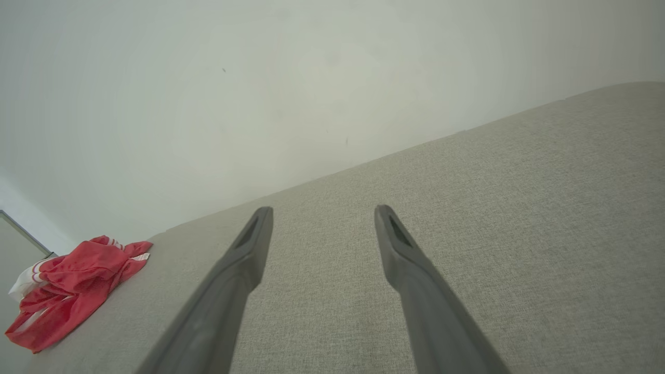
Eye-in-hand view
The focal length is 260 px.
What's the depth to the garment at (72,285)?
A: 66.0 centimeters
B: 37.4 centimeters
B
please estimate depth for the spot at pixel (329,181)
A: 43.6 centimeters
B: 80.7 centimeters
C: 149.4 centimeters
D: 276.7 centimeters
A
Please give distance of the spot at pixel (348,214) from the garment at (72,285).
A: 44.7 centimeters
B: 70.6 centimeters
A
